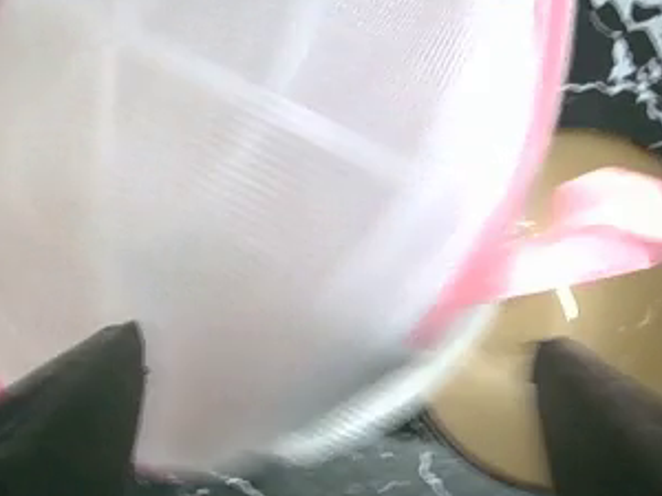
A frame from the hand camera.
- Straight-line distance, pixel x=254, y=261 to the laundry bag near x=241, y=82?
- My estimate is 32 millimeters.
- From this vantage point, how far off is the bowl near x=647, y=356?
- Somewhere near 326 millimeters.
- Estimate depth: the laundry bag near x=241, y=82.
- About 151 millimeters from the camera.
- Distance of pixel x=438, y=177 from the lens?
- 139 millimeters from the camera.
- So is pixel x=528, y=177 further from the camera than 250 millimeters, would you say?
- No
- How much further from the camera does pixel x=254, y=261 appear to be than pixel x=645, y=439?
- Estimated 51 millimeters.
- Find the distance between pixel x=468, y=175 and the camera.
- Estimated at 139 millimeters.
